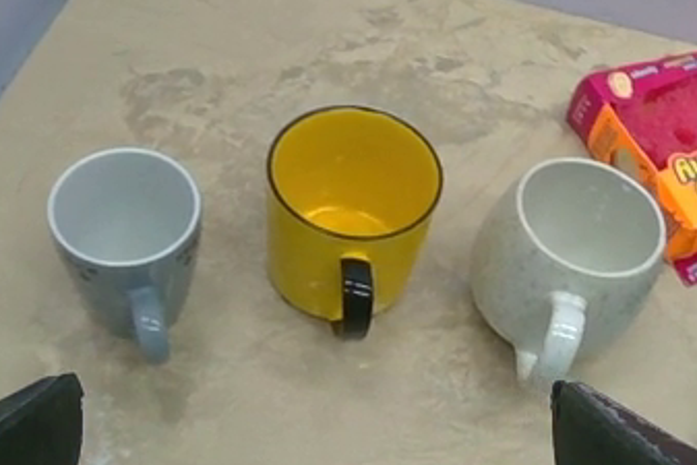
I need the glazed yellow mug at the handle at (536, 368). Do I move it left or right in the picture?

right

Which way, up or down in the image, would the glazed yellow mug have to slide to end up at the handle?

down

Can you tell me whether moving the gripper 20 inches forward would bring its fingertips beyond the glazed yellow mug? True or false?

true

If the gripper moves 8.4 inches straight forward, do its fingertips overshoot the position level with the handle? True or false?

true

